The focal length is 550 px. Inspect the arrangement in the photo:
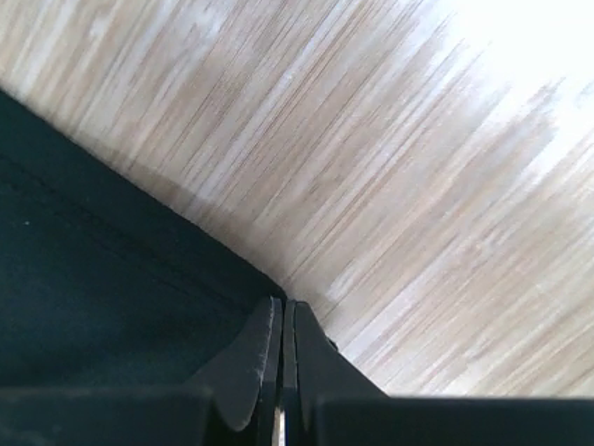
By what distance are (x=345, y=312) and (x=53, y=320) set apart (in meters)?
0.087

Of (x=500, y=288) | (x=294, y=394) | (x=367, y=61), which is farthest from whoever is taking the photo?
(x=500, y=288)

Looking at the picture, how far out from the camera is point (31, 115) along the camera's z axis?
0.141m

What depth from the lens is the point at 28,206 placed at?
150mm

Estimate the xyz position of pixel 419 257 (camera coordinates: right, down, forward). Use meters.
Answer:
(0.034, 0.010, 0.152)

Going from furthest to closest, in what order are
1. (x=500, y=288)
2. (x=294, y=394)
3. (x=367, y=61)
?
(x=500, y=288), (x=367, y=61), (x=294, y=394)

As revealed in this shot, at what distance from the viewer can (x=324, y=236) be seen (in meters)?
0.151

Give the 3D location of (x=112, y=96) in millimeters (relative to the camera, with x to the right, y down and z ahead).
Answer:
(-46, -32, 139)

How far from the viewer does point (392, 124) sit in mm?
138

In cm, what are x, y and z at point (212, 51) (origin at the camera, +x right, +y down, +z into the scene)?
(-2.0, -4.1, 13.3)

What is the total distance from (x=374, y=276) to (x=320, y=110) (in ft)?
0.162

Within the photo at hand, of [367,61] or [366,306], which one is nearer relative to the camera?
[367,61]

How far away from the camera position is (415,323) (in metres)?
0.160

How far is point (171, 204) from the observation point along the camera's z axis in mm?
150

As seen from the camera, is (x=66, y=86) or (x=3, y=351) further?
(x=3, y=351)

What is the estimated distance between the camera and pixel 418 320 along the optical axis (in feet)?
0.524

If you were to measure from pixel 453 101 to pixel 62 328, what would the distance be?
0.421ft

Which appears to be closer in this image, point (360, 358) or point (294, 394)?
point (294, 394)

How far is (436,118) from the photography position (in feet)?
0.448

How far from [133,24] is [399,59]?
0.209 ft

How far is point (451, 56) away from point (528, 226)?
50 mm

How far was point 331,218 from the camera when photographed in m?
0.149

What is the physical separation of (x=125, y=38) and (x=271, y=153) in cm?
4.4
